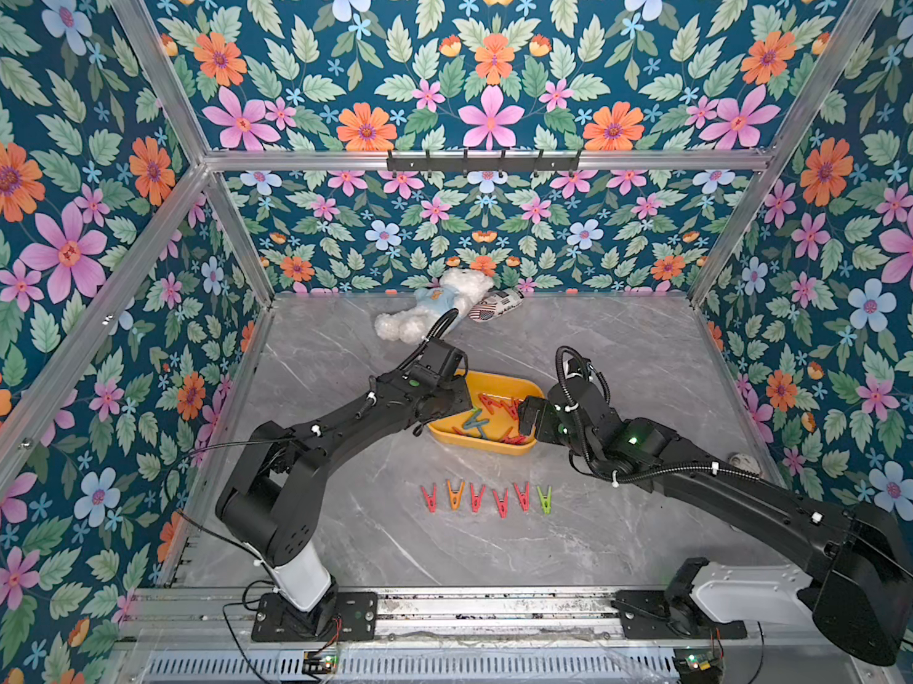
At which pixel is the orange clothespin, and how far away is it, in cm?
(455, 497), 87.2 cm
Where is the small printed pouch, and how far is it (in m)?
(498, 301), 1.164 m
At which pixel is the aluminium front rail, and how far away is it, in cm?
(176, 617), 76.5 cm
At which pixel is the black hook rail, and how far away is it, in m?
(428, 165), 0.950 m
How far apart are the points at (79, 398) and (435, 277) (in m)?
0.78
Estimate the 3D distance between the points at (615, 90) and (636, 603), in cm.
92.6
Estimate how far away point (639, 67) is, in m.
0.82
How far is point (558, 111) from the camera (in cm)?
88.5
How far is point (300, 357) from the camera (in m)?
1.11
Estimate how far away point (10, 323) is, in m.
0.57
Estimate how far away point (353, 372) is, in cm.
107.4
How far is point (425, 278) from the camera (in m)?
1.23
